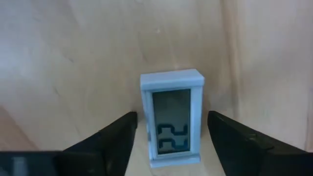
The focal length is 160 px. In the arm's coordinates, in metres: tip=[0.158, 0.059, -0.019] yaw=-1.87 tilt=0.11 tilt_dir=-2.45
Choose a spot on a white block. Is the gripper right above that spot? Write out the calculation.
White block: at (171, 117)
Where the gripper would land: (172, 116)
Error right in the picture ≈ -0.001 m
Error up in the picture ≈ 0.005 m
Picture right, in the arm's axes = (cos(yaw), sin(yaw)) = (cos(-1.87), sin(-1.87)) = (-0.295, -0.956)
Picture up, in the arm's axes = (-sin(yaw), cos(yaw)) = (0.956, -0.295)
Move = error right × picture right + error up × picture up = -0.001 × (-0.295, -0.956) + 0.005 × (0.956, -0.295) = (0.005, -0.001) m
New position = tip + move = (0.158, 0.059) + (0.005, -0.001) = (0.163, 0.058) m
Length of the move = √(0.005² + (-0.001)²) = 0.005 m
Lined up (within 0.02 m)? 0.005 < 0.02, so yes
